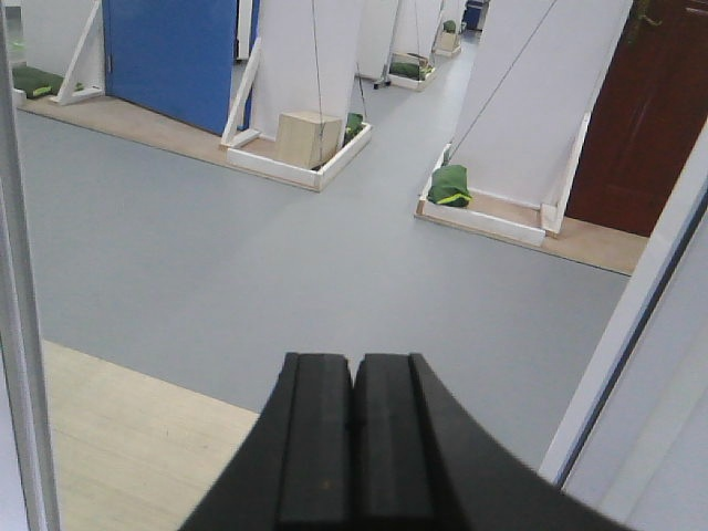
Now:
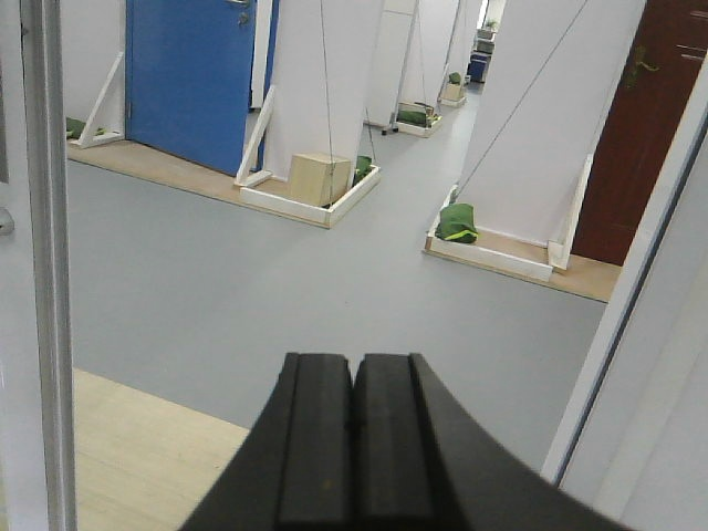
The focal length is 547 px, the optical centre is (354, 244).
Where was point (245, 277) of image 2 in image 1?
[232, 244]
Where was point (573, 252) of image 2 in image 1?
[567, 215]
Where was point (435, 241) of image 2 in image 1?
[427, 205]
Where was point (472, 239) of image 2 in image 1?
[465, 203]
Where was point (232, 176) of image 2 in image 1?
[219, 135]
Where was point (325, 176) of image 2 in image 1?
[315, 136]
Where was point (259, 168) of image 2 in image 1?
[246, 127]
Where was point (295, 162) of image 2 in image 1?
[284, 121]
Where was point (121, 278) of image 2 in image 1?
[104, 247]
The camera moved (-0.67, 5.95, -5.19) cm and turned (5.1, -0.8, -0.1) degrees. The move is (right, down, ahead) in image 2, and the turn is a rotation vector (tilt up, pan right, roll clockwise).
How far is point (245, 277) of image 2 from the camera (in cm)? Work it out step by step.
Same point in image 1: (232, 244)
Lens distortion: small
Without the rotation = (232, 244) rotated by (-5.1, 0.8, 0.1) degrees = (239, 293)
Disparity in y = 293 - 277 = 16 px
Pixels from centre = 293 - 244 = 49 px
Depth = (focal length * move down - pixels from centre * move ahead) / disparity = (547 * 5.95 - 49 * (-5.19)) / 16 = (3254.65 - (-254.31)) / 16 = 3508.96 / 16 = 219.3 cm
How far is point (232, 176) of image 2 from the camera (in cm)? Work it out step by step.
Same point in image 1: (219, 135)
Lens distortion: small
Without the rotation = (219, 135) rotated by (-5.1, 0.8, 0.1) degrees = (229, 185)
Disparity in y = 185 - 176 = 9 px, too small to triangulate
Depth ≈ 335.6 cm
